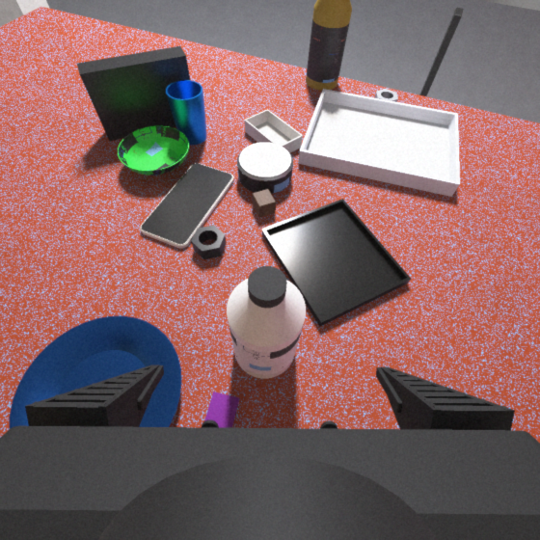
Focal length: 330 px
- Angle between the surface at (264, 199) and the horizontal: 1°
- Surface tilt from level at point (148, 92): 90°
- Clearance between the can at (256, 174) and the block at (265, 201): 0.8 cm
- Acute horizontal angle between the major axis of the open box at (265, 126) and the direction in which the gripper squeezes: 51°
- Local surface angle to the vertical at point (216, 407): 90°
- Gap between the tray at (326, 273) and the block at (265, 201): 2.7 cm
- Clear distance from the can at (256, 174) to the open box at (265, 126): 0.6 cm
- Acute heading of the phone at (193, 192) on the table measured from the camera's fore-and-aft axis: 21°
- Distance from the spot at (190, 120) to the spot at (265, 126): 14.0 cm
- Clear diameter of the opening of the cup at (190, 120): 5.1 cm
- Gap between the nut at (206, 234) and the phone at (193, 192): 0.7 cm
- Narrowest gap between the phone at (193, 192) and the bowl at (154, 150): 1.3 cm
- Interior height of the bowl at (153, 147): 2.5 cm
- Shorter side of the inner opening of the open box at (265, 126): 4.8 cm
